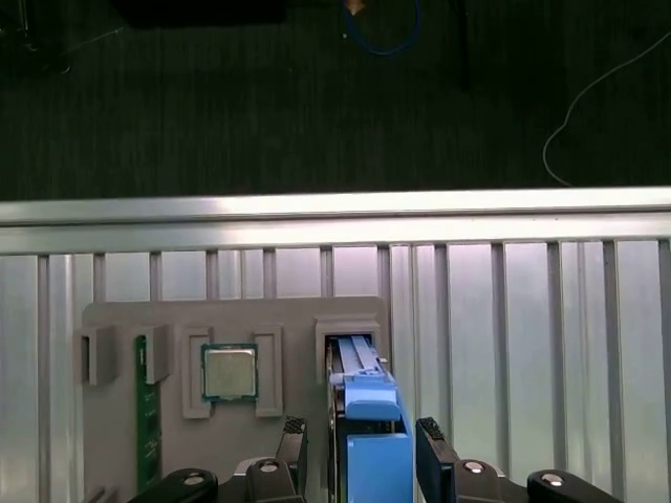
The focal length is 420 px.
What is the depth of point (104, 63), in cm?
110.6
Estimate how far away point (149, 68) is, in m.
1.106
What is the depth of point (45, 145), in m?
1.103
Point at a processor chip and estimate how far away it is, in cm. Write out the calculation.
Pixel: (229, 364)
Opposite edges: (228, 343), (230, 400)
Span in the image = sqrt((230 - 228)^2 + (400 - 343)^2) = 57 px
Physical span: about 3.6 cm
Depth = focal length * physical span / span in the image = 420 * 3.6 / 57 = 26.5 cm
